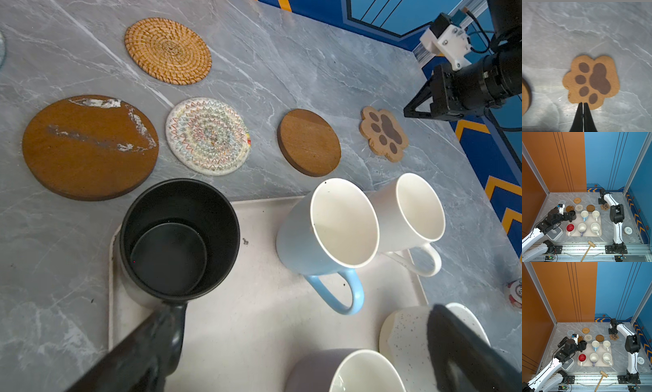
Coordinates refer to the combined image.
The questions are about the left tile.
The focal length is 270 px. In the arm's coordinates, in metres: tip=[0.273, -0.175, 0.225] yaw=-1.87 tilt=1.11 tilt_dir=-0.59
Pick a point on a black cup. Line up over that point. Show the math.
Black cup: pixel (178, 239)
Going straight down, the gripper lands at: (183, 342)
Gap right in the picture: about -0.023 m
Gap up in the picture: about 0.083 m
Picture right, in the arm's axes = (cos(yaw), sin(yaw)) = (cos(-1.87), sin(-1.87)) = (-0.295, -0.956)
Picture up, in the arm's axes = (-sin(yaw), cos(yaw)) = (0.956, -0.295)
Move = gap right * picture right + gap up * picture up = -0.023 * (-0.295, -0.956) + 0.083 * (0.956, -0.295) = (0.086, -0.002) m
Target = tip + move = (0.273, -0.175) + (0.086, -0.002) = (0.359, -0.177) m
Length of the move = sqrt(0.086^2 + (-0.002)^2) = 0.086 m
Lined up before moving (within 0.02 m)? 0.086 >= 0.02, so no
